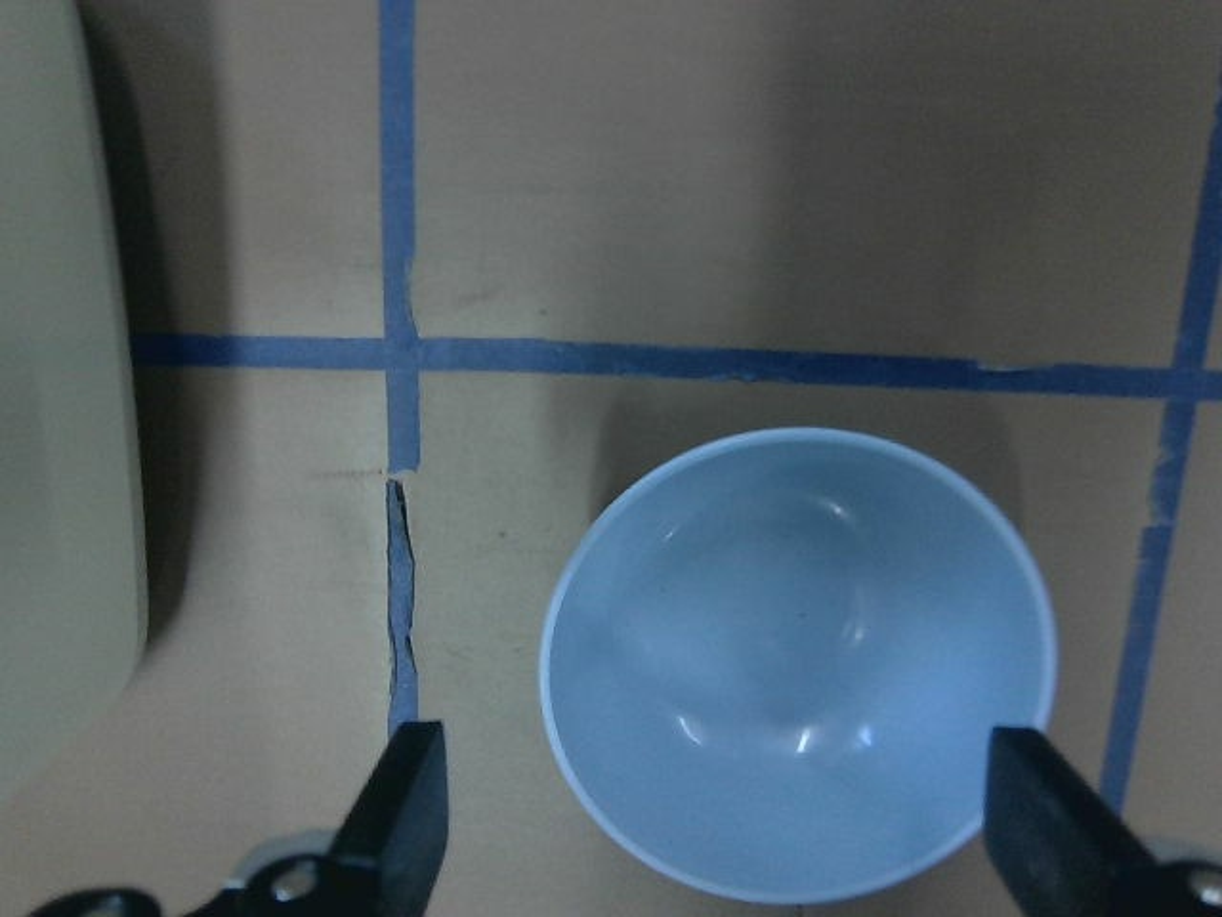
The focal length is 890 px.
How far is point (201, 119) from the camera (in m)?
0.258
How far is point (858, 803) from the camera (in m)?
0.269
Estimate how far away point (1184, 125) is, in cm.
25.3
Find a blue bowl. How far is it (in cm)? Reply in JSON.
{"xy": [795, 631], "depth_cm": 28.2}
